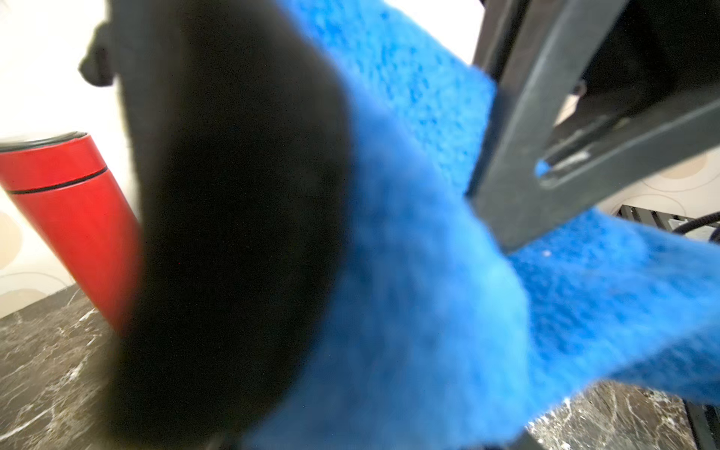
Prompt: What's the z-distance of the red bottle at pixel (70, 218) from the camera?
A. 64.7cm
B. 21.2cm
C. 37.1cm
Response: B.

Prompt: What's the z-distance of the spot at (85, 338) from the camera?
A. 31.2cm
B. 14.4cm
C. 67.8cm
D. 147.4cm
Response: A.

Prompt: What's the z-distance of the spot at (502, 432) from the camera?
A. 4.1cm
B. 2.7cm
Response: A.

